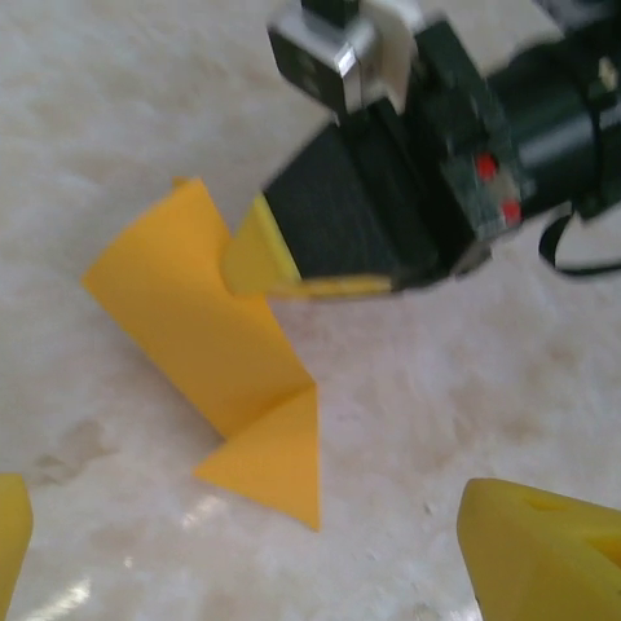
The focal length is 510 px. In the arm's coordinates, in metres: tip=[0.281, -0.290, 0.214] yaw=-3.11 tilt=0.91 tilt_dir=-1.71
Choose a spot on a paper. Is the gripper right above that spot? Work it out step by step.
Paper: pixel (219, 343)
Spot straight below the gripper: (164, 532)
Error right in the image ≈ 0.010 m
Error up in the image ≈ 0.071 m
Image right, in the arm's axes = (cos(yaw), sin(yaw)) = (cos(-3.11), sin(-3.11)) = (-1.000, -0.032)
Image up, in the arm's axes = (-sin(yaw), cos(yaw)) = (0.032, -1.000)
Move = error right · image right + error up · image up = 0.010 · (-1.000, -0.032) + 0.071 · (0.032, -1.000) = (-0.008, -0.071) m
New position = tip + move = (0.281, -0.290) + (-0.008, -0.071) = (0.273, -0.361) m
Distance to move = √((-0.008)² + (-0.071)²) = 0.071 m
Lined up (within 0.02 m)? 0.071 ≥ 0.02, so no
